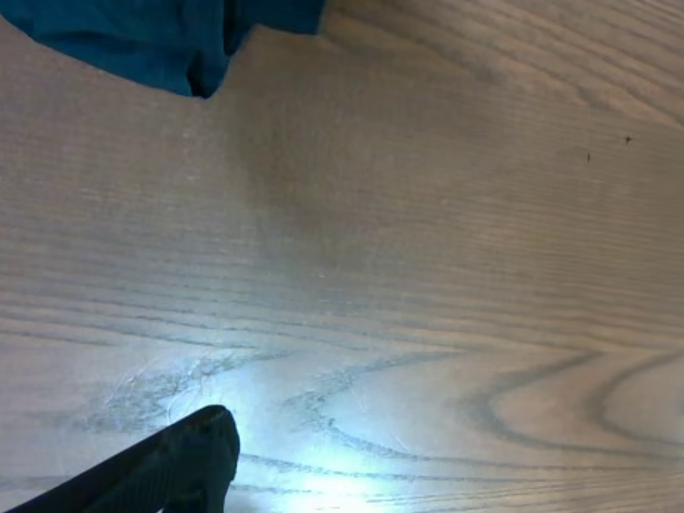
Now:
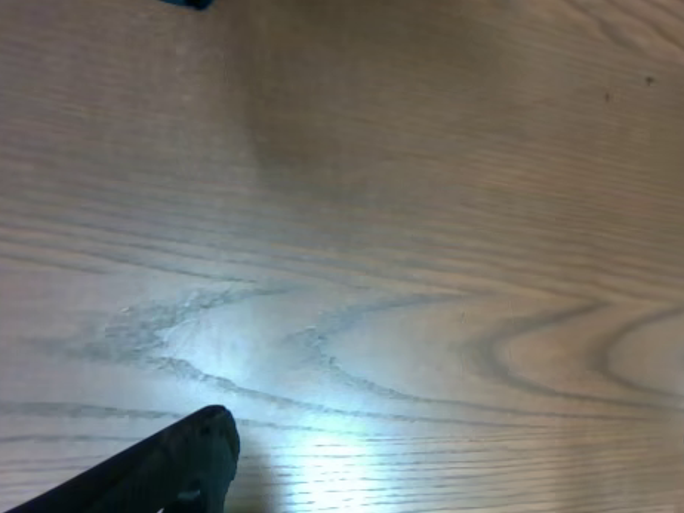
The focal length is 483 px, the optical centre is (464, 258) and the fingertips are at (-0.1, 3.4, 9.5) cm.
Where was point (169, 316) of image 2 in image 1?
[172, 385]
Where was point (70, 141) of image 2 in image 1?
[83, 223]
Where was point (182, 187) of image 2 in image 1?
[186, 260]
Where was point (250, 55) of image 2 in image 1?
[252, 136]
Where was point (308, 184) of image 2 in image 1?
[307, 252]
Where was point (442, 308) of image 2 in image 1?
[438, 366]
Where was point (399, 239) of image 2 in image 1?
[394, 300]
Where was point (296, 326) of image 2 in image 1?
[296, 390]
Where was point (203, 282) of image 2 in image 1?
[205, 350]
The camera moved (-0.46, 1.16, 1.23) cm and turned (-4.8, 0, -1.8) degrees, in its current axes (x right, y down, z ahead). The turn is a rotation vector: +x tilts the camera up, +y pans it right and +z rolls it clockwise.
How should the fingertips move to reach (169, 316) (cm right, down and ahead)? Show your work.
Match in image 1: (172, 385)
Lens distortion: small
Corrected for the turn = (172, 385) rotated by (4.8, 0, 1.8) degrees = (174, 334)
Disparity in y = 334 − 316 = 18 px
Pixels from centre = 334 − 258 = 76 px
Depth = (focal length × move down − pixels from centre × move ahead) ÷ disparity = (483 × 1.16 − 76 × 1.23) ÷ 18 = (560.28 − 93.48) ÷ 18 = 466.8 ÷ 18 = 25.9 cm
Right of the camera ≈ -16.0 cm
Down from the camera ≈ 3.1 cm
From the fingertips = (right, down, depth) − fingertips = (-16.0, 3.1, 25.9) − (-0.1, 3.4, 9.5) = (-15.9, -0.3, 16.4) cm
Would closing now pinch that exact spot? no
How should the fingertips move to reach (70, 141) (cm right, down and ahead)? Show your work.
Match in image 1: (83, 223)
Lens distortion: small
Corrected for the turn = (83, 223) rotated by (4.8, 0, 1.8) degrees = (81, 170)
Disparity in y = 170 − 141 = 29 px
Pixels from centre = 170 − 258 = -88 px
Depth = (focal length × move down − pixels from centre × move ahead) ÷ disparity = (483 × 1.16 − (-88) × 1.23) ÷ 29 = (560.28 − (-108.24)) ÷ 29 = 668.52 ÷ 29 = 23.1 cm
Right of the camera ≈ -19.2 cm
Down from the camera ≈ -5.7 cm
From the fingertips = (right, down, depth) − fingertips = (-19.2, -5.7, 23.1) − (-0.1, 3.4, 9.5) = (-19.1, -9.1, 13.6) cm
Would closing now pinch that exact spot? no
